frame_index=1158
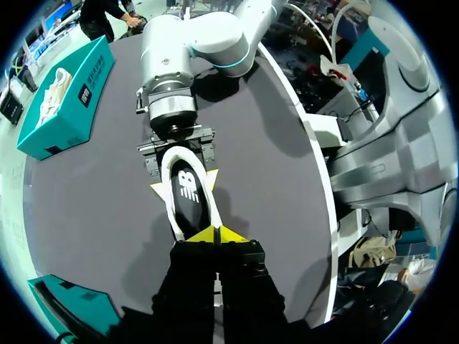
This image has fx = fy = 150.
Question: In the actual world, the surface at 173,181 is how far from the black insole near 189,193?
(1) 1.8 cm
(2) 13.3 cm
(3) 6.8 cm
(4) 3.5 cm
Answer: 4

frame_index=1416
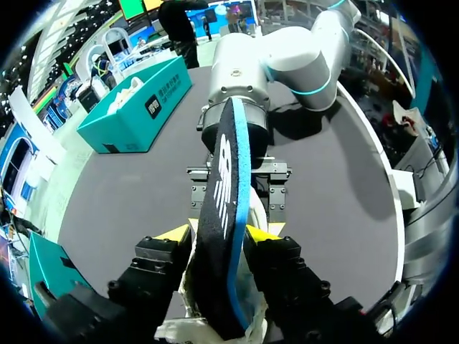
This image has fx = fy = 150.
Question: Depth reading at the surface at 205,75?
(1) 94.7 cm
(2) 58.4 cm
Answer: 2

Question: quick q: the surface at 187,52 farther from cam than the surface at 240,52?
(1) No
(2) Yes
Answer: 2

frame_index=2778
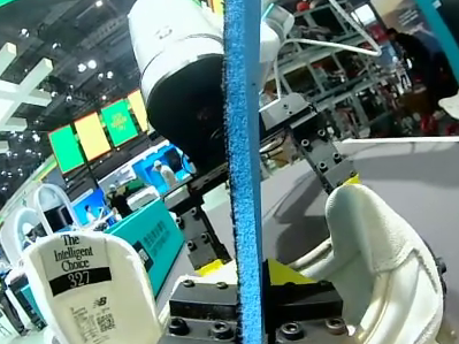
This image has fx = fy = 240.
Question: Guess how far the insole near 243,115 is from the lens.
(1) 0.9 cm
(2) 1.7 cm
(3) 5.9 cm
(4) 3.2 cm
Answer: 3

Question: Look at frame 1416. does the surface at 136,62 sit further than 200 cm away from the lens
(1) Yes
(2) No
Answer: 1

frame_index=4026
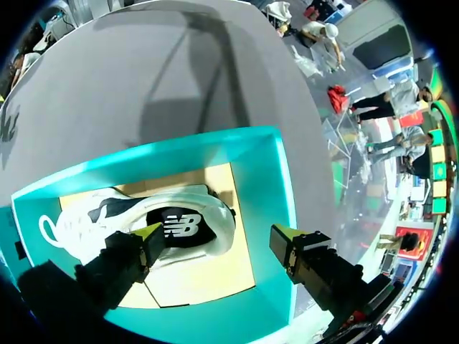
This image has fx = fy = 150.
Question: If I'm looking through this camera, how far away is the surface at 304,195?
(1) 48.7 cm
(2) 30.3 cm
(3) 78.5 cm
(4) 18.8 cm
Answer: 2

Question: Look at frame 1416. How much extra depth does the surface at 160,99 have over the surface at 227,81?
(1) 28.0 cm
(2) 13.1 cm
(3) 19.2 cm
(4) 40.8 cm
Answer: 3

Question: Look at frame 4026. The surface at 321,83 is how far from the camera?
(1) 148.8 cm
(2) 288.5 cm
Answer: 1

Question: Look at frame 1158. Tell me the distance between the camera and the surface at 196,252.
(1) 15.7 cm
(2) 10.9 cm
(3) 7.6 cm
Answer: 3

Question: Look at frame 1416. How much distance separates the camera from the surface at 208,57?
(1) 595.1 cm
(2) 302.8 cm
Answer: 2

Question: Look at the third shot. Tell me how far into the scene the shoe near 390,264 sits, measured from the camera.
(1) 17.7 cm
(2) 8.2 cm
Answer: 2

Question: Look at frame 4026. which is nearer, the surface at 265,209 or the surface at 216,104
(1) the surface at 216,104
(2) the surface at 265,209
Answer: 2

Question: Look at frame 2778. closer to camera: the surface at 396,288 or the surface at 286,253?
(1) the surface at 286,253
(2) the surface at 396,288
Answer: 2

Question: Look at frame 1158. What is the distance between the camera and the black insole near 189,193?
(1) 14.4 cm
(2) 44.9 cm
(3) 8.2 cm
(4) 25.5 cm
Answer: 4

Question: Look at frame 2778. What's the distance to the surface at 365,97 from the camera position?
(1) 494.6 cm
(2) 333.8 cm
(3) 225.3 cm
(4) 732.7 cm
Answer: 3

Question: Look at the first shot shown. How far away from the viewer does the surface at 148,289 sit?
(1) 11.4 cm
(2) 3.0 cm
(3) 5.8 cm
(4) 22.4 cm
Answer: 4

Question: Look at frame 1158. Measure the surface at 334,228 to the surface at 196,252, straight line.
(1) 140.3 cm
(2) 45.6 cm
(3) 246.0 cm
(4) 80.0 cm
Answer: 2

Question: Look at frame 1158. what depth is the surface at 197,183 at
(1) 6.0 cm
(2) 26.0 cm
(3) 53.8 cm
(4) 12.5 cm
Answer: 2

